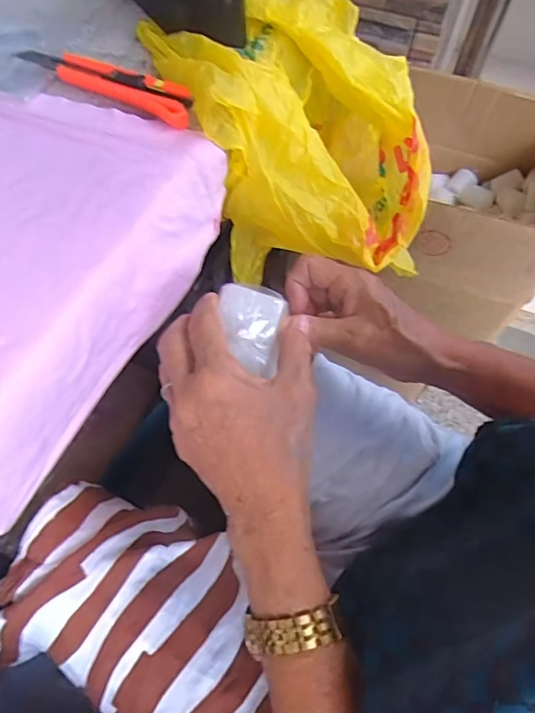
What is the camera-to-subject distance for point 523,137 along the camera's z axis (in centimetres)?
74.0

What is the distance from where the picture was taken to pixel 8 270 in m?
0.321

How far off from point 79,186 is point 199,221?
0.099 metres

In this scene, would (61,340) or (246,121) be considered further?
(246,121)

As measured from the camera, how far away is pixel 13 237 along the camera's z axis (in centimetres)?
33.4

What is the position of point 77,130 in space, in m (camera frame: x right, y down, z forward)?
(-0.152, -0.180, 0.379)

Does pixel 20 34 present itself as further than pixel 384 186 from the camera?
No

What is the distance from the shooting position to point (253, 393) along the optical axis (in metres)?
0.271

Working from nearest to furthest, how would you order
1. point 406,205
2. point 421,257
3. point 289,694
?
point 289,694
point 406,205
point 421,257

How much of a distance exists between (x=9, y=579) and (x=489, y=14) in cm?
96.2

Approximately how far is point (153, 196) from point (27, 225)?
9.1cm

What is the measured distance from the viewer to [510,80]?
121.1 centimetres

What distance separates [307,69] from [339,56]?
41mm

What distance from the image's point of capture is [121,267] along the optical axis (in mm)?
344

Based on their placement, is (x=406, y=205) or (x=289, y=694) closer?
(x=289, y=694)

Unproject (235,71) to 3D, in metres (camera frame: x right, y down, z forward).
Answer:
(-0.027, -0.235, 0.392)

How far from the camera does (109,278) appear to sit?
13.30 inches

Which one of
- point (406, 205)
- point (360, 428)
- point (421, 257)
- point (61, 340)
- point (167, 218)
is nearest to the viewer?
point (61, 340)

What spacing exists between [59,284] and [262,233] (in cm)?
21.6

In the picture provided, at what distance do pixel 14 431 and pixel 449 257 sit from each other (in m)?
0.559

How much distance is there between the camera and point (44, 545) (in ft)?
1.122

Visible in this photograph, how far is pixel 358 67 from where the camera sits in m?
0.438

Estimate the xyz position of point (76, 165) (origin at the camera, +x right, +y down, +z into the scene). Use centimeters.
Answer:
(-14.4, -14.4, 36.0)
